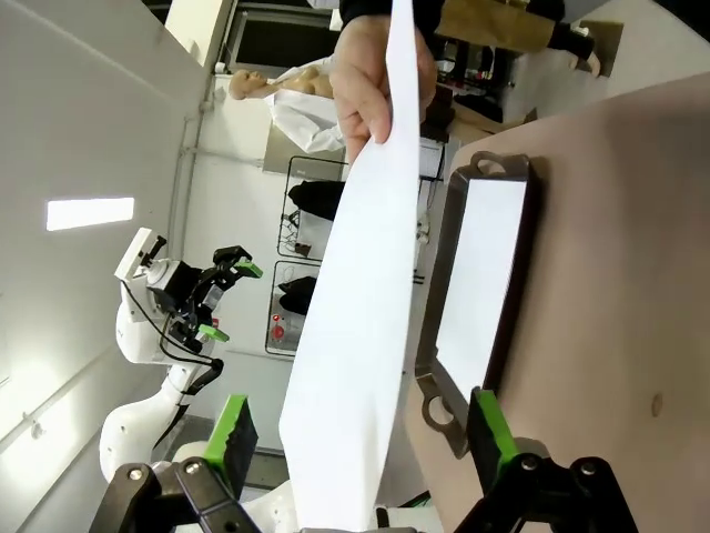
1. Work out how far the point at 265,303 is from the camera's viewpoint. Roughly is fine. Reply in plain English.
The depth of the point at 265,303 is 4.5 metres.
2. camera to the point at 594,400 distance pls
Roughly is fine. Reply in plain English.
The point at 594,400 has a depth from the camera of 0.3 metres.
3. Check: the point at 48,302 nearer than 3 metres to camera?
Yep
4. What is the Euclidean distance between the point at 265,303 and the point at 487,225? Roughly is fine. Reply in plain English.
From the point at 265,303 to the point at 487,225 it is 4.2 metres.
5. From the camera, how far is the point at 266,484? Roughly is fine. Reply in plain English.
Measured from the camera, the point at 266,484 is 4.4 metres away.
